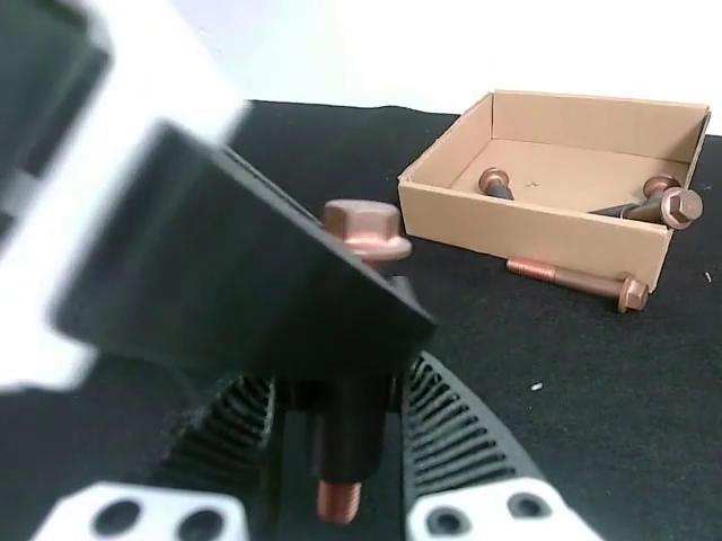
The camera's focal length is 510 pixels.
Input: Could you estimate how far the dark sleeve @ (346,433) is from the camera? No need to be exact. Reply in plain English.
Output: Depth: 5 in.
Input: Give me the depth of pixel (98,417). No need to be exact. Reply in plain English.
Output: Around 10 in.
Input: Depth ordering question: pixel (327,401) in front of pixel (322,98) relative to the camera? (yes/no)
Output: yes
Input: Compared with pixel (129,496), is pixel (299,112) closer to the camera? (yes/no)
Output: no
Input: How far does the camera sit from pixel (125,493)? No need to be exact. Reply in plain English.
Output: Looks like 3 in.
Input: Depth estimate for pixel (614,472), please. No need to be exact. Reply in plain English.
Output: Depth: 8 in.
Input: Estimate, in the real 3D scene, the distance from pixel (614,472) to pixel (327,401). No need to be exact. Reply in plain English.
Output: About 6 in.
